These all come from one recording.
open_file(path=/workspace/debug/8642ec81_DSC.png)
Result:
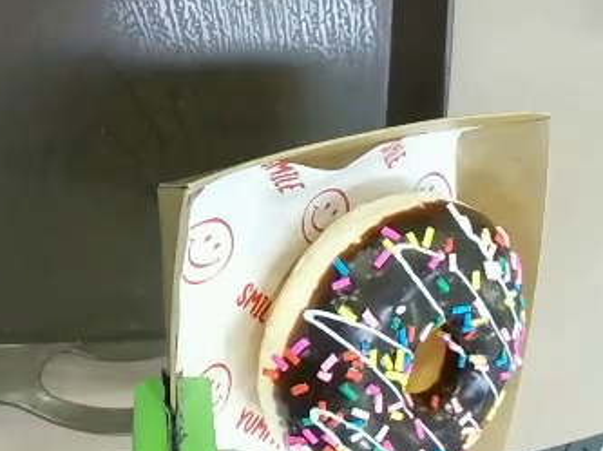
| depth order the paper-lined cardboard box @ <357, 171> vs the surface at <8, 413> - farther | the surface at <8, 413> |
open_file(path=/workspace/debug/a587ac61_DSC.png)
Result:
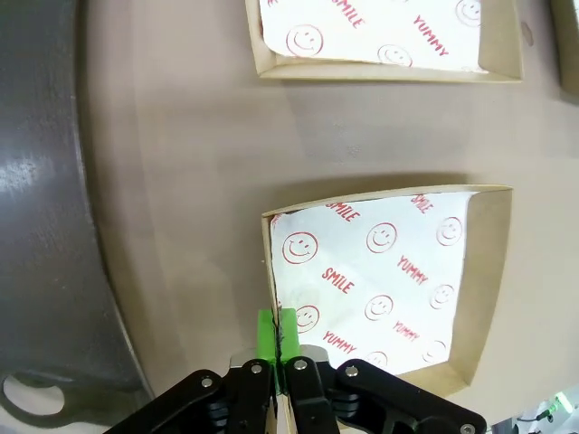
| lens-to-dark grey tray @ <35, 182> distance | 15.0 cm |
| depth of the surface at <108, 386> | 19.8 cm |
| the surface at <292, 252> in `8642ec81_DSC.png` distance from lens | 16.2 cm |
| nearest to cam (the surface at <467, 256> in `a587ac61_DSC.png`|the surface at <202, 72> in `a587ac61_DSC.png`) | the surface at <202, 72> in `a587ac61_DSC.png` |
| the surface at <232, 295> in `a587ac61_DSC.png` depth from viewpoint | 18.2 cm |
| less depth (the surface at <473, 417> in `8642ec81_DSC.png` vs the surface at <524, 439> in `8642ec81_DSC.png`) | the surface at <473, 417> in `8642ec81_DSC.png` |
